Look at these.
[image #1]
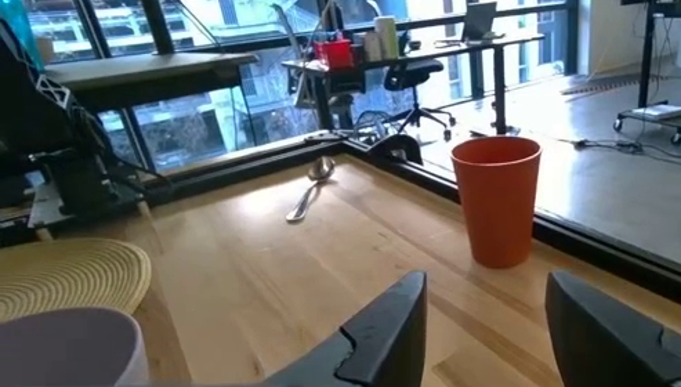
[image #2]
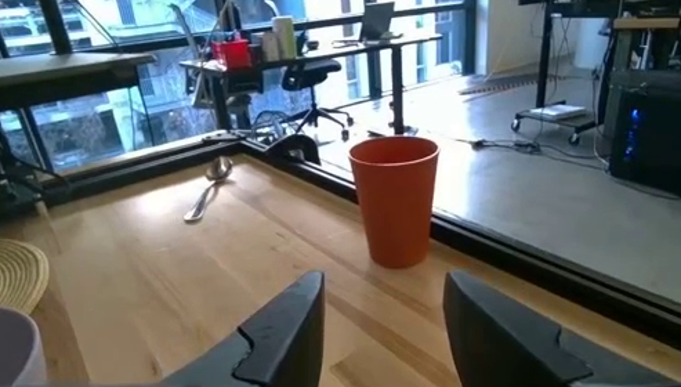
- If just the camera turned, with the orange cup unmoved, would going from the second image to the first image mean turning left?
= yes
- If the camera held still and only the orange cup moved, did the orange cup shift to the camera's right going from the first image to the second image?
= no
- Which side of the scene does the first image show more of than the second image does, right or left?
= left
